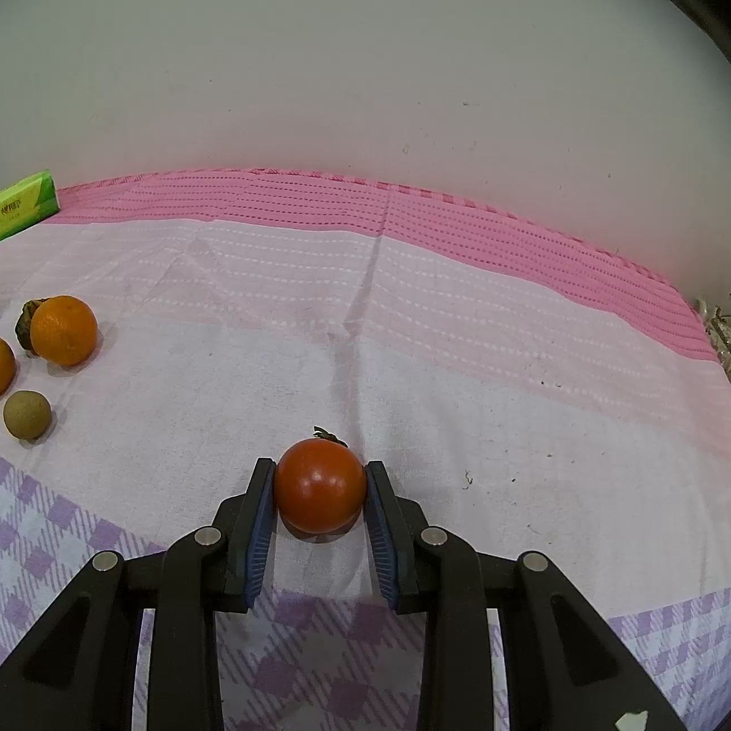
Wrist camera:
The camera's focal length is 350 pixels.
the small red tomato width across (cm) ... 3
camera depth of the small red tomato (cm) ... 10
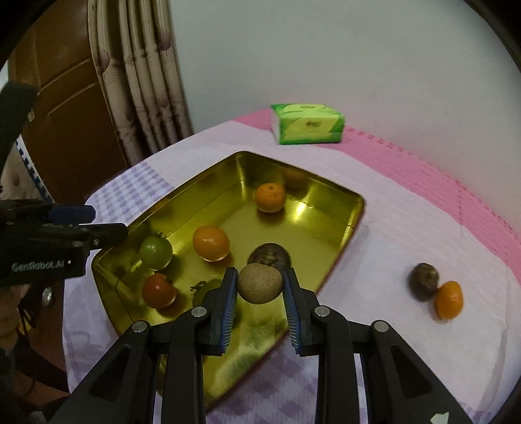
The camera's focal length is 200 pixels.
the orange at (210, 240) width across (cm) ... 3
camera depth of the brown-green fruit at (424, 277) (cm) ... 14
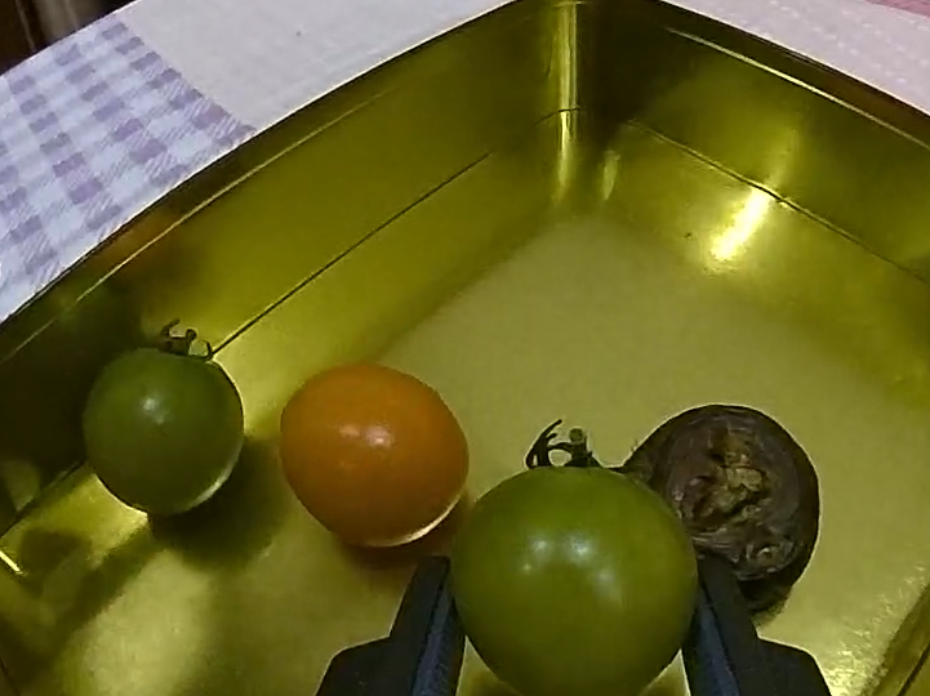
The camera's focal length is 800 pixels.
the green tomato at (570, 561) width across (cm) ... 3
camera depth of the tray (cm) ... 22
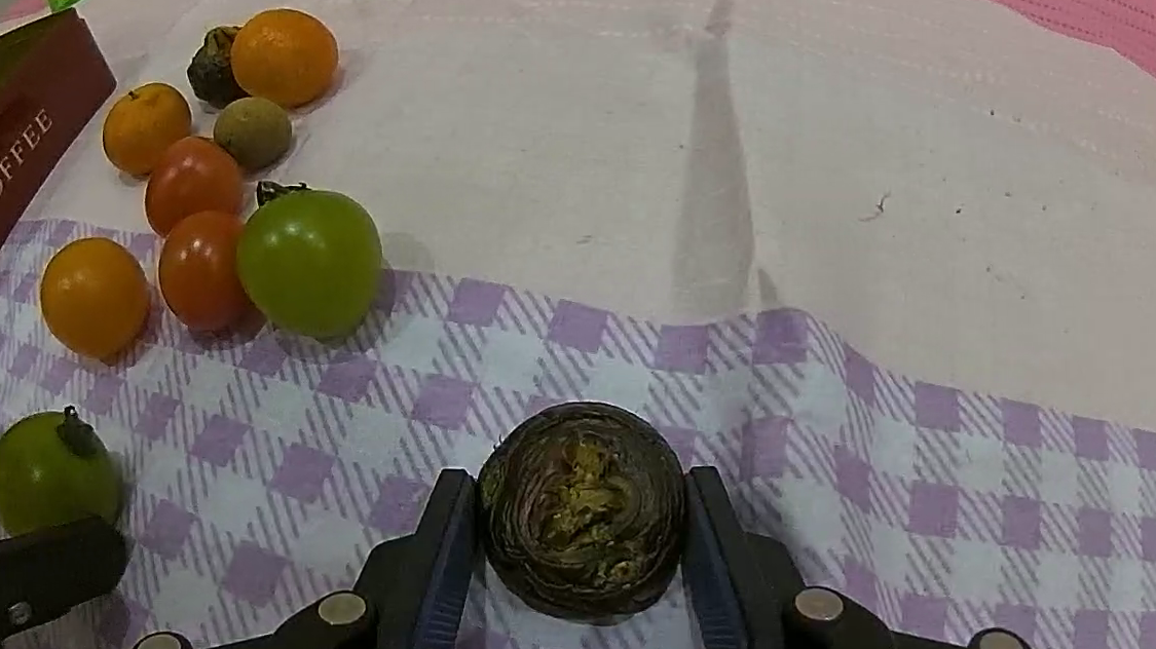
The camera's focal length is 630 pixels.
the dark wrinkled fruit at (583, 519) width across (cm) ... 4
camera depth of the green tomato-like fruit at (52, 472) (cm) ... 10
